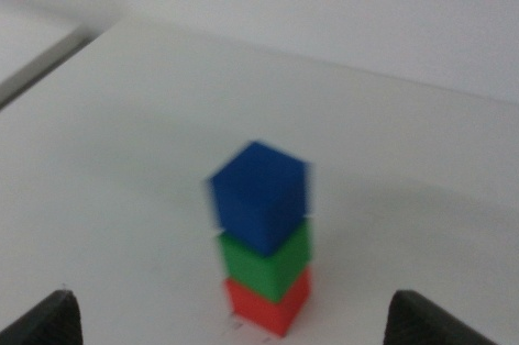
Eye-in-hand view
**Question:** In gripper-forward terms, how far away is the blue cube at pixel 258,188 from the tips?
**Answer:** Approximately 0.198 metres.

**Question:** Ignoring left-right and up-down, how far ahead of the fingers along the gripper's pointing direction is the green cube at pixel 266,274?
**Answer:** Approximately 0.208 metres.

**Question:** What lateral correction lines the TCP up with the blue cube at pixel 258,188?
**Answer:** Right: 0.027 metres.

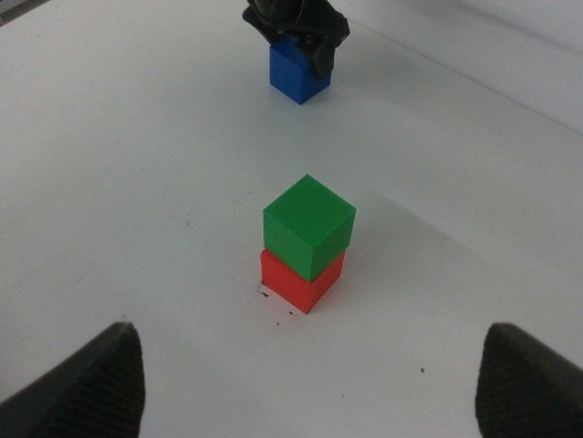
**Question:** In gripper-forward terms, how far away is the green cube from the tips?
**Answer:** Approximately 0.273 metres.

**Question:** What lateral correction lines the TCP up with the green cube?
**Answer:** Right: 0.015 metres.

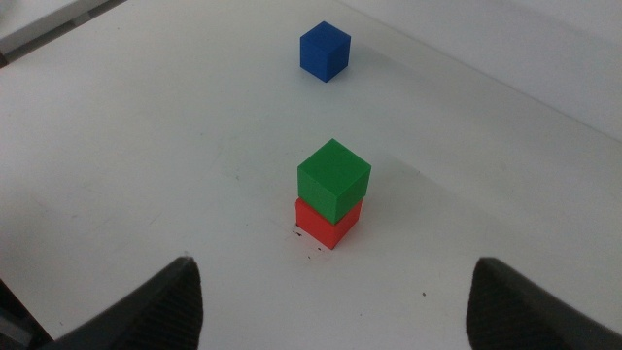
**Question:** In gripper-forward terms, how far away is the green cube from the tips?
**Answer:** Approximately 0.274 metres.

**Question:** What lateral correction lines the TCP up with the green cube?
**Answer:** Right: 0.015 metres.

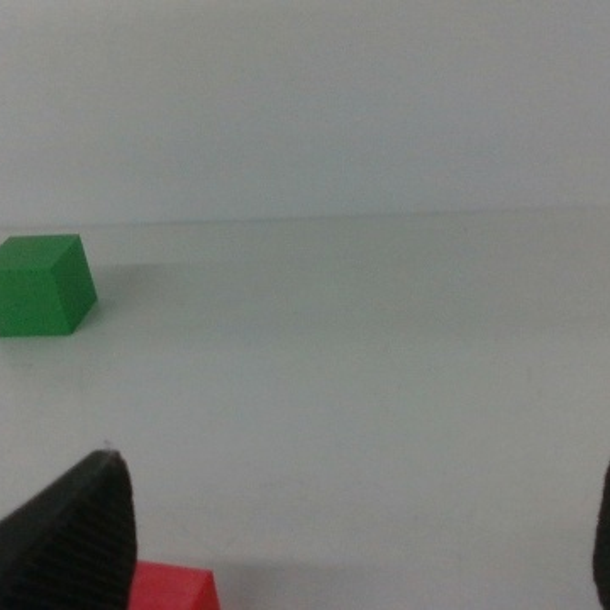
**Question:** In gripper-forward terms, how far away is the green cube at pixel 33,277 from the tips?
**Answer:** Approximately 0.353 metres.

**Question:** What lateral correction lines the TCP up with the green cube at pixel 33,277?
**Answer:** Left: 0.189 metres.

